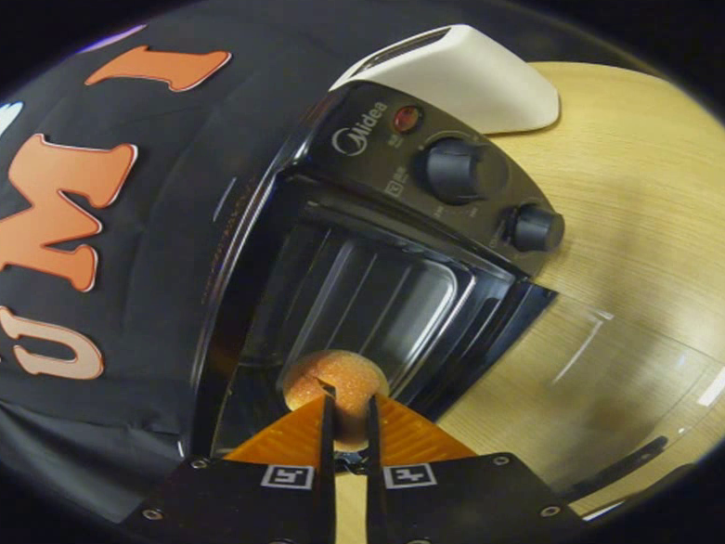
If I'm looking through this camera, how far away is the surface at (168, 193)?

41.3 centimeters.

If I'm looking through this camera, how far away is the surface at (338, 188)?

10.1 centimeters.

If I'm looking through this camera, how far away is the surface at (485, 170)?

9.6 centimeters.

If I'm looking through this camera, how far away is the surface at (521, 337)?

18.1 centimeters.

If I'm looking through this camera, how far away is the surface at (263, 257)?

10.9 centimeters.

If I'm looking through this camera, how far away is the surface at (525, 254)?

15.1 centimeters.

